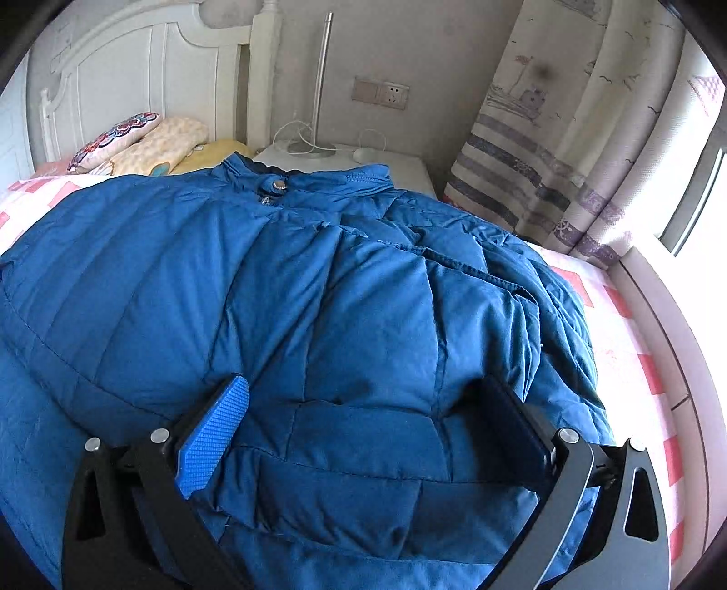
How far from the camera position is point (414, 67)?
2.111ft

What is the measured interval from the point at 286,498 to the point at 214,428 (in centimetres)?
3.3

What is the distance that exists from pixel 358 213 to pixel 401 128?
77.6cm

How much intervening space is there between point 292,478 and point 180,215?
0.505 feet

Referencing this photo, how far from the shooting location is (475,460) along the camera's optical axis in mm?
87

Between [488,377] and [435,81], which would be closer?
[488,377]

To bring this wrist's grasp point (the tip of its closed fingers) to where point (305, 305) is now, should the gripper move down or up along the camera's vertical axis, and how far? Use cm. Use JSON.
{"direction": "up", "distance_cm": 3.4}

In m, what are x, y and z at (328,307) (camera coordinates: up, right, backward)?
(-0.003, -0.015, -0.118)

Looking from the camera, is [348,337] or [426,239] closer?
[348,337]

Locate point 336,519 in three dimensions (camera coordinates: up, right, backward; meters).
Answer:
(-0.071, -0.009, -0.071)

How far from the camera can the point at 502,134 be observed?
1.708ft

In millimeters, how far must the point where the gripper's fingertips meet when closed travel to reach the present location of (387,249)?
64

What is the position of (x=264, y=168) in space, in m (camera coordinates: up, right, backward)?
(0.145, -0.110, -0.270)

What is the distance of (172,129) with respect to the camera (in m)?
0.63

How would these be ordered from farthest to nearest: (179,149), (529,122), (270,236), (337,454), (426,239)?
(179,149) → (529,122) → (426,239) → (270,236) → (337,454)

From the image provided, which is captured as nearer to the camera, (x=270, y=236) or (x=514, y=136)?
(x=270, y=236)

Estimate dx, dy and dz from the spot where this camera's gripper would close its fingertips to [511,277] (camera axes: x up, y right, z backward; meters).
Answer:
(0.052, 0.095, -0.036)

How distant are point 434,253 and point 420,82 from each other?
34.02 inches

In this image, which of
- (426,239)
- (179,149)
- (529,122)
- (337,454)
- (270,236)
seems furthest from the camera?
(179,149)

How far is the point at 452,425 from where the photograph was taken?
98 millimetres

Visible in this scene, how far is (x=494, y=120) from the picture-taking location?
1.711ft

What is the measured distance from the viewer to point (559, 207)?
0.41 meters

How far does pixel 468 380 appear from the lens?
0.11m

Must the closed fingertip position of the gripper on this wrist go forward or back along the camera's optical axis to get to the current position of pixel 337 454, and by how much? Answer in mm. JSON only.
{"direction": "back", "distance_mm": 43}

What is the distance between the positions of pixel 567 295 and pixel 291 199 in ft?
0.76

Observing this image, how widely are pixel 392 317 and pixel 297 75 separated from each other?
0.94 m

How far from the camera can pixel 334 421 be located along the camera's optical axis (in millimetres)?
96
